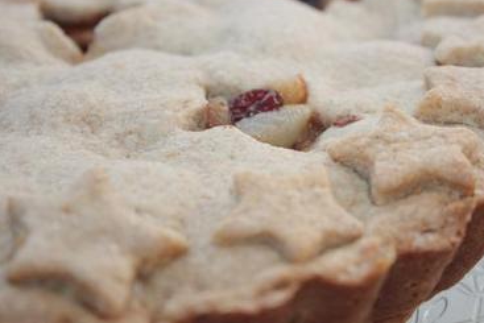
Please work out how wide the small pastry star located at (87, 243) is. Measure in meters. About 0.035 metres.
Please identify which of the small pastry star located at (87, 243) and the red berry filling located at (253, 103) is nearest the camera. That's the small pastry star.
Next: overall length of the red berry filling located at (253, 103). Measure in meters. My estimate is 0.012 metres.
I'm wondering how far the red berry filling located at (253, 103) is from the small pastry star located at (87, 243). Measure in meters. 0.071 metres or so.
